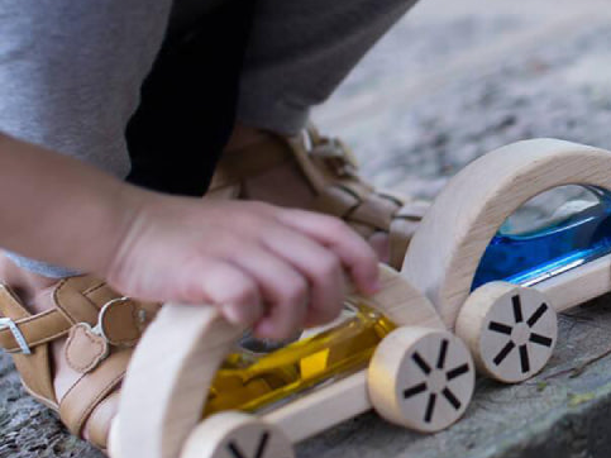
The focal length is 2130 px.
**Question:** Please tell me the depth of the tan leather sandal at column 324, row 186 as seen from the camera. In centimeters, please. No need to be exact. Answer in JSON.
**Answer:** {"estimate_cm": 92}

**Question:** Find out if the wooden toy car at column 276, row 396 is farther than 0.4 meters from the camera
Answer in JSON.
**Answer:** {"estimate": true}

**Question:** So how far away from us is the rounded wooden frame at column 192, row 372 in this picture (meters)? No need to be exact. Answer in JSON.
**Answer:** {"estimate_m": 0.65}

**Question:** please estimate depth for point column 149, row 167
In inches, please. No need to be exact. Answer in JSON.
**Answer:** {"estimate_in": 34}

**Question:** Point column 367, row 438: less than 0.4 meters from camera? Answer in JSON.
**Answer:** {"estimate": false}

